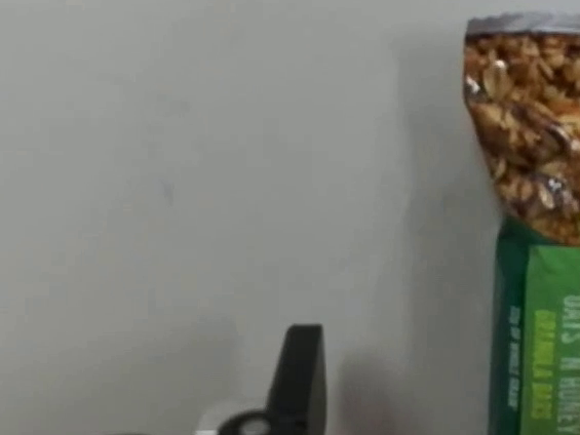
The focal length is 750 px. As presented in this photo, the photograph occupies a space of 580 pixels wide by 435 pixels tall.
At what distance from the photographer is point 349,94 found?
16.8 centimetres

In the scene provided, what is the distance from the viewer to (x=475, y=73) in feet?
0.499

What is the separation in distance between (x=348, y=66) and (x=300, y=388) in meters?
0.074

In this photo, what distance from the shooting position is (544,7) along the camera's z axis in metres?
0.162

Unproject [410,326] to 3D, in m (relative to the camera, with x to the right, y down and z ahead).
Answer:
(0.029, 0.026, 0.176)

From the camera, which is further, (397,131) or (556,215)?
(397,131)

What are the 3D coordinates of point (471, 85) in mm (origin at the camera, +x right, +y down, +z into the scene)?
(37, -27, 153)

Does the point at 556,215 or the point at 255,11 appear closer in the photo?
the point at 556,215

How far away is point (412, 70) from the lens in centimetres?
16.6

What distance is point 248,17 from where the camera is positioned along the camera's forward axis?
16.7 cm

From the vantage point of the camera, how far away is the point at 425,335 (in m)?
0.176

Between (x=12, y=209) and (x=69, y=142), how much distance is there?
2.0cm

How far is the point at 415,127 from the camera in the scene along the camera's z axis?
6.62 inches

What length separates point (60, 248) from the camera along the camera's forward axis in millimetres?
177

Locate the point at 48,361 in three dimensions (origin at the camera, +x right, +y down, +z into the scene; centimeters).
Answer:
(-5.6, 3.4, 18.2)

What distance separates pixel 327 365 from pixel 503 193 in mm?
60

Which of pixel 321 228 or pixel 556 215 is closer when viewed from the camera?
pixel 556 215

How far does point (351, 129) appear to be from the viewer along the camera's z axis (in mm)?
169

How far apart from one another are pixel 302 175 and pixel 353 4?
0.127 feet

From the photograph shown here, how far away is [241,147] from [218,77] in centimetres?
1.6
